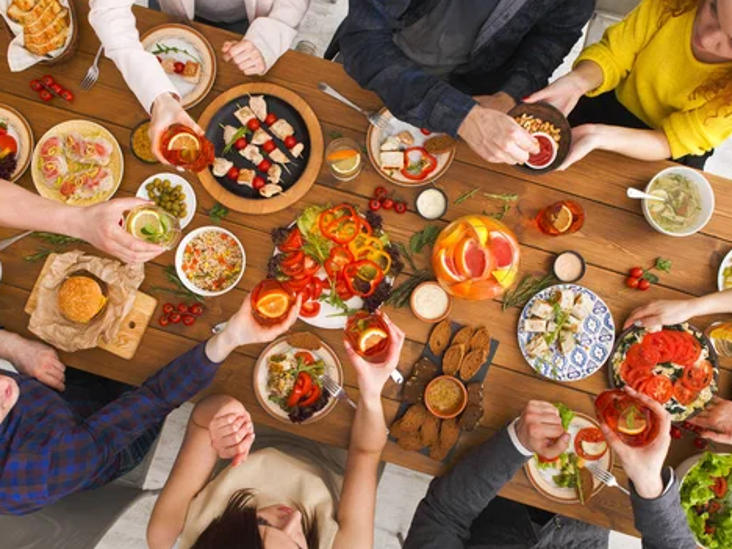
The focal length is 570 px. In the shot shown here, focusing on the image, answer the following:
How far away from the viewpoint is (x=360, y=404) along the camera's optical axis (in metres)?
1.79

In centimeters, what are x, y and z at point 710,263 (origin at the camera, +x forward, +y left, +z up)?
(190, -115, 4)

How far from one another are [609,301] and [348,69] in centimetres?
114

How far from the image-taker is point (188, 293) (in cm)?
185

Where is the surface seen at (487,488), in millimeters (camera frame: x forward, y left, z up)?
(1787, -379, -671)

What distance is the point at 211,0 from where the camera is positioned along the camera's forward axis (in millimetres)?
2198

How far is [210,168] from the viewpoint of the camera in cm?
185

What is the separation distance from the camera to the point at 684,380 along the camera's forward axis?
179 cm

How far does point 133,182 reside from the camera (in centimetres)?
188

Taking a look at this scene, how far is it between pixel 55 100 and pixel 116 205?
0.61 m

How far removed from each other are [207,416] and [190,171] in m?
0.81

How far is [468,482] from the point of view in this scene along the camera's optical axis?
1.80 m

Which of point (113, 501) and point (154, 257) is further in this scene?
point (113, 501)

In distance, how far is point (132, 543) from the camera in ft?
9.80

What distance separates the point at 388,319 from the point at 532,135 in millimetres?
722

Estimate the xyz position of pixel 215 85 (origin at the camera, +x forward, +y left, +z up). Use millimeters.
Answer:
(1919, 514, 644)

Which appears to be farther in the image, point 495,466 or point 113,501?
point 113,501

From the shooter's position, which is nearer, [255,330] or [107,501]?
[255,330]

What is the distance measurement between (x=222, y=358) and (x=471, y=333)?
0.80 metres

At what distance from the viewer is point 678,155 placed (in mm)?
1929

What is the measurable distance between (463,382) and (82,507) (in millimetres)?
1410
